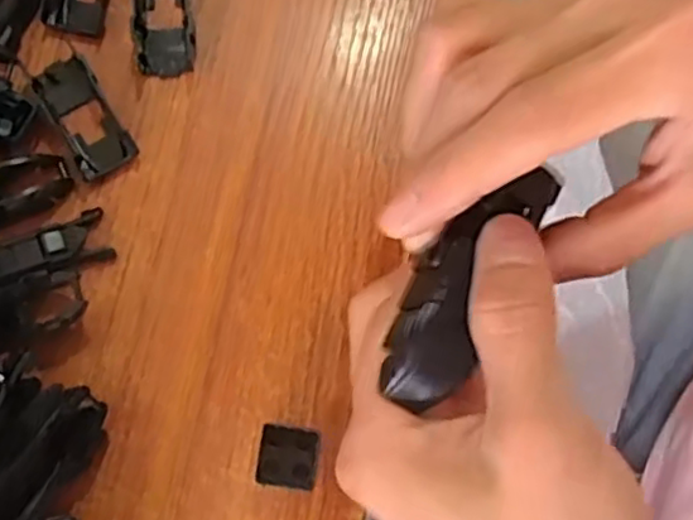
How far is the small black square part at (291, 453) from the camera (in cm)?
26.5
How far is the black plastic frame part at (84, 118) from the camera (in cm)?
29.7
